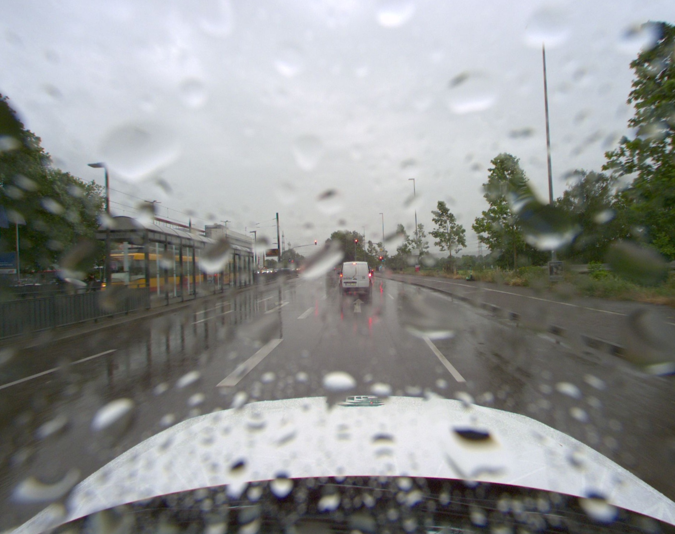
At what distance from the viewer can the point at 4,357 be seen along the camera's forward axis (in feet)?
21.0

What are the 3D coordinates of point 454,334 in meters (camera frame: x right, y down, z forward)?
(2.51, 1.43, 7.37)

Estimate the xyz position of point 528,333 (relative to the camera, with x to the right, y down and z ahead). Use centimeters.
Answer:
(417, 142, 746)

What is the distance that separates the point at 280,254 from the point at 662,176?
40709 millimetres

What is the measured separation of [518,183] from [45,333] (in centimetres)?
2336

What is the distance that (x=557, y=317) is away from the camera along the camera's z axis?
8489 mm

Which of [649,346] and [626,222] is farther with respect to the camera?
[626,222]

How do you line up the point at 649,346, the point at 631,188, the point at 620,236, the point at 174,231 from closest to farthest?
1. the point at 649,346
2. the point at 631,188
3. the point at 174,231
4. the point at 620,236

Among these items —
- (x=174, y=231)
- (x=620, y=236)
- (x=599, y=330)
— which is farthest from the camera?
(x=620, y=236)

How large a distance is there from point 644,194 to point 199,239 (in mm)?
17598

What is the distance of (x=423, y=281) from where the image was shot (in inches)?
1075

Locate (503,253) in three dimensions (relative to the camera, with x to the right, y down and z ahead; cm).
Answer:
(3397, -281, 6972)

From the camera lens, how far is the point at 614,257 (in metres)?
48.6

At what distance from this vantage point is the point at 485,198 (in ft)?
76.7

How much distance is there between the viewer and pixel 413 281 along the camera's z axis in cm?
2932

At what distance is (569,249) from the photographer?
51165mm

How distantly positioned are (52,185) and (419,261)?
40642mm

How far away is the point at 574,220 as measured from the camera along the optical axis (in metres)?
51.4

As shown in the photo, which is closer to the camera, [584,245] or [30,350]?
[30,350]

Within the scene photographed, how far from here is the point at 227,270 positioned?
21.7 metres

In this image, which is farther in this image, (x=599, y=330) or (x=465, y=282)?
(x=465, y=282)

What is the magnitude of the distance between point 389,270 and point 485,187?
135 feet

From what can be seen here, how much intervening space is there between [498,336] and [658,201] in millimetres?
8037
